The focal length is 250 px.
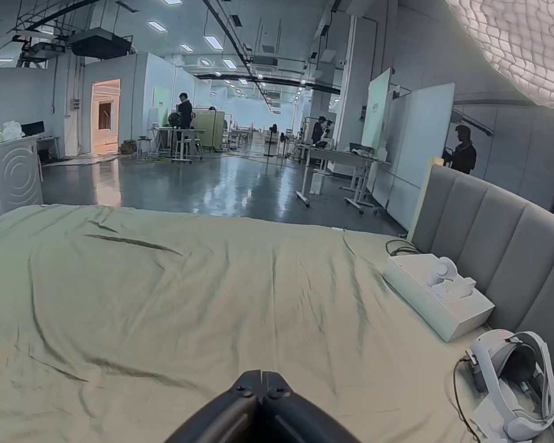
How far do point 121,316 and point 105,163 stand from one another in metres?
5.939

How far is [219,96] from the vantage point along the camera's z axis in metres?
6.427

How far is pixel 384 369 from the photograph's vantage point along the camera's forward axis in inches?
14.61

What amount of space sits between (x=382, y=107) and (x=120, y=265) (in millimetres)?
4049

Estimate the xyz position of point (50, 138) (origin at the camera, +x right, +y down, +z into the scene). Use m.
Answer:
(-6.116, -2.675, 4.977)

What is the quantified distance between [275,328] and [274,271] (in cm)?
20.7

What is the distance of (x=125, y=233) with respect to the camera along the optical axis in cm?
72.2

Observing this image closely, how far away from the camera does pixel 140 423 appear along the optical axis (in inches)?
8.51

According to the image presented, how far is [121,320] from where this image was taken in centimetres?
38.1

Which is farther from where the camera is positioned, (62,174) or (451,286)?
(62,174)

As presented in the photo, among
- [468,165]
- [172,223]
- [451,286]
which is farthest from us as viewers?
[468,165]

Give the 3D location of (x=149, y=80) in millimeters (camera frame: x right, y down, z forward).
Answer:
(-3306, -4004, 5727)

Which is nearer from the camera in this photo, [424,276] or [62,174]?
[424,276]

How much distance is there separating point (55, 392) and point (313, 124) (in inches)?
274.07

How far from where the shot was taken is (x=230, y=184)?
3.818 m

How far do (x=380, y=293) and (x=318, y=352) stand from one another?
29.1 centimetres

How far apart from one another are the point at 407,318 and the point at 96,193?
3.698 metres

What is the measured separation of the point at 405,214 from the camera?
2.875 meters

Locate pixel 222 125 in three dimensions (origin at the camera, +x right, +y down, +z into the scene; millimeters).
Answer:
(-1370, -2548, 6274)

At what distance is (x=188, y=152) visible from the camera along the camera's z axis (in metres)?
5.729

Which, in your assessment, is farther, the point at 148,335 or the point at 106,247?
the point at 106,247

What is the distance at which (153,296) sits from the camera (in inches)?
18.37

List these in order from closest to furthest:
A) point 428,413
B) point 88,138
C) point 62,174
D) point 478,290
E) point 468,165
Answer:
point 428,413 < point 478,290 < point 468,165 < point 62,174 < point 88,138
